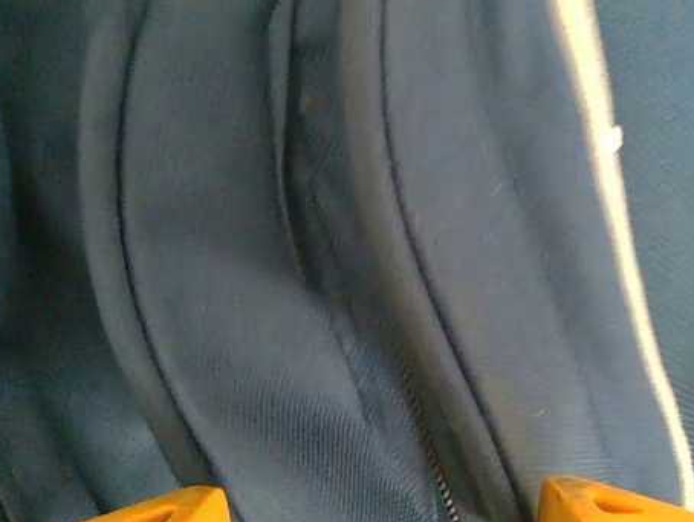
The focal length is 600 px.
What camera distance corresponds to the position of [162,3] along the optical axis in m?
0.095

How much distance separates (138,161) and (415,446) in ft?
0.218

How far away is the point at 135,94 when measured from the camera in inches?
3.81

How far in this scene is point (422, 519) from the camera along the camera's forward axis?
10.6cm

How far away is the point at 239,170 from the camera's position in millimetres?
100

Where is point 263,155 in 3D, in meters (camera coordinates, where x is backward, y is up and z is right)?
(-0.100, 0.017, -0.014)

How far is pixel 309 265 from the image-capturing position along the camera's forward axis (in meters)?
0.101

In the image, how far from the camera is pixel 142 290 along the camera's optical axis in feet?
0.325

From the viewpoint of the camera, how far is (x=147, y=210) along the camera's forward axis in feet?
0.324

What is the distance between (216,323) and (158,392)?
1.5 centimetres

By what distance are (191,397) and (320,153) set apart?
0.046 metres

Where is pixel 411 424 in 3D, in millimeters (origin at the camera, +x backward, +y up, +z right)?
(-102, -28, 11)

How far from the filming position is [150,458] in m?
0.110

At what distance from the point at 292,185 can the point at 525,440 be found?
59 mm

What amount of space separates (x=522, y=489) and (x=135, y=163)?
84 millimetres

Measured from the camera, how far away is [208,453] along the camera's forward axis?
0.102 m

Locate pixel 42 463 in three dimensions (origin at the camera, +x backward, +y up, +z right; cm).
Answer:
(-11.1, -3.7, -5.7)
